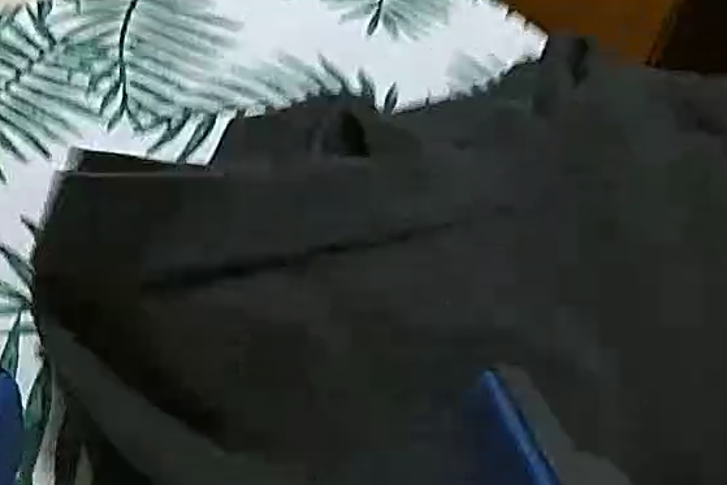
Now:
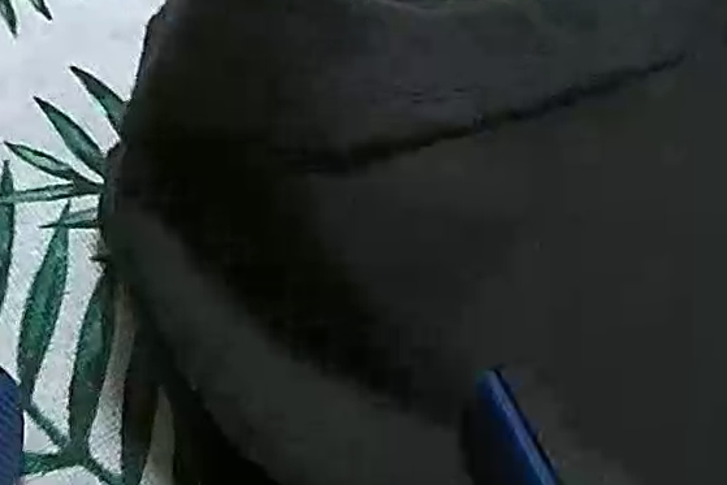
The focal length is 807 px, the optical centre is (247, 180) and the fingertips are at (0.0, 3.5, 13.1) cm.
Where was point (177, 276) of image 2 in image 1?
[88, 370]
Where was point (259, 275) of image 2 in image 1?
[144, 371]
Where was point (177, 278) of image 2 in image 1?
[88, 371]
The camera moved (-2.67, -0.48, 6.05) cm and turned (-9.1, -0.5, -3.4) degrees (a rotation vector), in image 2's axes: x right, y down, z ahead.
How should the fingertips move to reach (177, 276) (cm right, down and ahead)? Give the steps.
In image 1: (88, 370)
Lens distortion: too large to triangulate
Depth by eye: about 12.9 cm
Right of the camera = (x - centre x) * depth / focal length = (177 - 247) * 12.9 / 807 = -1.1 cm
Down from the camera = (y - centre y) * depth / focal length = (276 - 180) * 12.9 / 807 = 1.5 cm
From the fingertips = (right, down, depth) - fingertips = (-1.1, 1.5, 12.9) - (0.0, 3.5, 13.1) = (-1.1, -2.0, -0.2) cm
Between the fingers? no
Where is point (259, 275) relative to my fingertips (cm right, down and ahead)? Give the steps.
In image 1: (144, 371)
Lens distortion: small
Corrected for the turn = (144, 371) rotated by (9.1, 0.5, 3.4) degrees = (146, 233)
Disparity in x = 146 - 259 = -113 px
Pixels from centre = 146 - 247 = -101 px
Depth = (focal length * move right - pixels from centre * move ahead) / disparity = (807 * (-2.67) - (-101) * 6.05) / (-113) = (-2154.69 - (-611.05)) / (-113) = -1543.64 / (-113) = 13.7 cm
Right of the camera = (x - centre x) * depth / focal length = (259 - 247) * 13.7 / 807 = 0.2 cm
Down from the camera = (y - centre y) * depth / focal length = (275 - 180) * 13.7 / 807 = 1.6 cm
From the fingertips = (right, down, depth) - fingertips = (0.2, 1.6, 13.7) - (0.0, 3.5, 13.1) = (0.2, -1.9, 0.6) cm
Between the fingers? maybe
